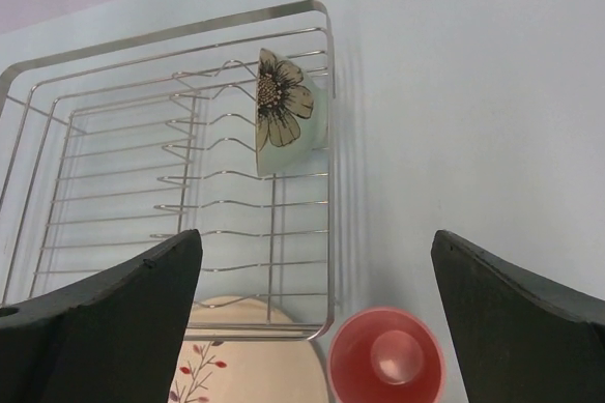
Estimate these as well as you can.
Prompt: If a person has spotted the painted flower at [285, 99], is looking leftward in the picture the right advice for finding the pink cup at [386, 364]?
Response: No

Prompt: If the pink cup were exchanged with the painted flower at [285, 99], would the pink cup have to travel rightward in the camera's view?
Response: No

